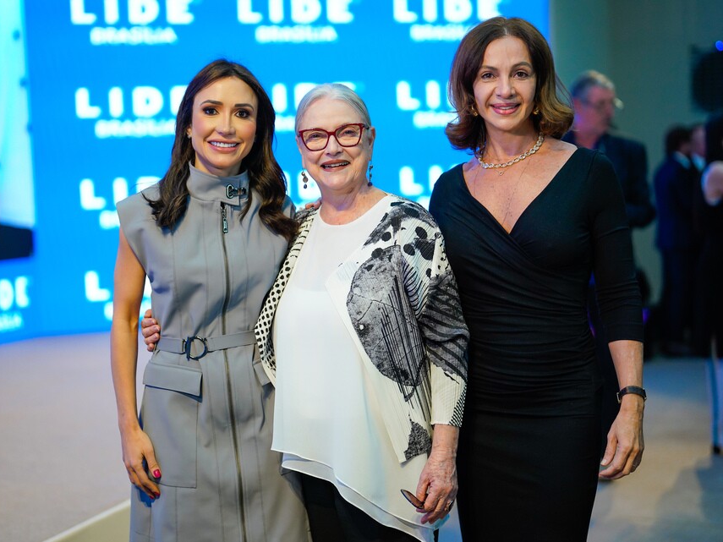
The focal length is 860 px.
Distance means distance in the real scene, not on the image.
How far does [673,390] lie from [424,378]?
4.51 meters

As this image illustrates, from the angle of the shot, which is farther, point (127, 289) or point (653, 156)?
point (653, 156)

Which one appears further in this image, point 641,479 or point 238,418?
point 641,479

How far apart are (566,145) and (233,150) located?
794mm

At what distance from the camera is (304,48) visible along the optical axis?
18.9 feet

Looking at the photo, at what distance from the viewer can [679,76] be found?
25.3ft

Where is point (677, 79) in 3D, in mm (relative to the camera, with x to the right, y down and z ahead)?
(2864, -1738, 7730)

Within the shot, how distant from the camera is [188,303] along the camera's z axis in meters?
2.02

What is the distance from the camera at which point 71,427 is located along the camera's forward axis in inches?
161

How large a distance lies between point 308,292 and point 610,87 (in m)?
2.76

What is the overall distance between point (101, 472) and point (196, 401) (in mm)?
1820

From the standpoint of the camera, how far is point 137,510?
2077 mm

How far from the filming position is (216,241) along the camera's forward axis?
6.70 feet

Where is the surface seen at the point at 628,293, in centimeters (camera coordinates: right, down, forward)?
(60, 5, 193)

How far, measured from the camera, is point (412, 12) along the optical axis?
566 cm

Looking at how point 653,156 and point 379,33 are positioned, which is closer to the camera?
point 379,33

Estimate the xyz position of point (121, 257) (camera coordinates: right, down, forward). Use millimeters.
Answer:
(-582, -33, 2083)

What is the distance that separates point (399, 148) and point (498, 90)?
375cm

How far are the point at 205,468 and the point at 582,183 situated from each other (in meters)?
1.08

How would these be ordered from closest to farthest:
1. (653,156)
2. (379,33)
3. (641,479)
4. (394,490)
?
(394,490) → (641,479) → (379,33) → (653,156)

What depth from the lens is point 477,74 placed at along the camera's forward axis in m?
1.98

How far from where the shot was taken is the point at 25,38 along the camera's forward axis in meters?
6.25

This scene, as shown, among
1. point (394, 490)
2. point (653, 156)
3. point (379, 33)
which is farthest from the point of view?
point (653, 156)
